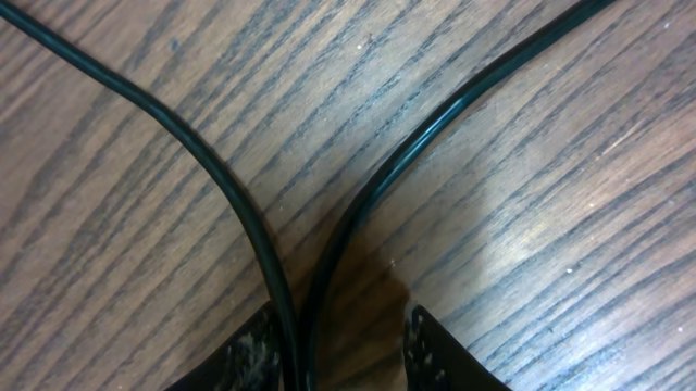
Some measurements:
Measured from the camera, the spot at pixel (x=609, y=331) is 4 inches away.
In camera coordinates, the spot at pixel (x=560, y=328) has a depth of 4 inches.
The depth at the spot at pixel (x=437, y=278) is 4 inches.
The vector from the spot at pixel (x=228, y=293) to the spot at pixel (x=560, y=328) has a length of 4 inches.
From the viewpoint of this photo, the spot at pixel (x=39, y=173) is 4 inches away.
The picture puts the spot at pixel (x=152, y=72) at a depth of 4 inches.
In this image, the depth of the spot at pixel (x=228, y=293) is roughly 4 inches.
